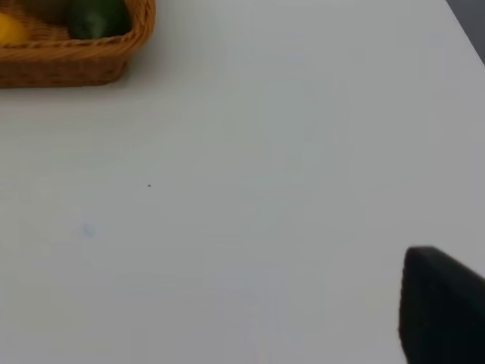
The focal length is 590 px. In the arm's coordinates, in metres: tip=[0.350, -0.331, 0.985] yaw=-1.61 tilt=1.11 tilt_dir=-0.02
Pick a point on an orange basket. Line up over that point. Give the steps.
Orange basket: at (8, 63)
Spot straight below the gripper: below the picture
Error right in the picture ≈ -0.146 m
Error up in the picture ≈ 0.297 m
Picture right, in the arm's axes = (cos(yaw), sin(yaw)) = (cos(-1.61), sin(-1.61)) = (-0.039, -0.999)
Picture up, in the arm's axes = (-sin(yaw), cos(yaw)) = (0.999, -0.039)
Move = error right · picture right + error up · picture up = -0.146 · (-0.039, -0.999) + 0.297 · (0.999, -0.039) = (0.302, 0.134) m
Goal = tip + move = (0.350, -0.331) + (0.302, 0.134) = (0.652, -0.197) m
Distance to move = √(0.302² + 0.134²) = 0.330 m
Lined up already (within 0.02 m)? 0.330 ≥ 0.02, so no
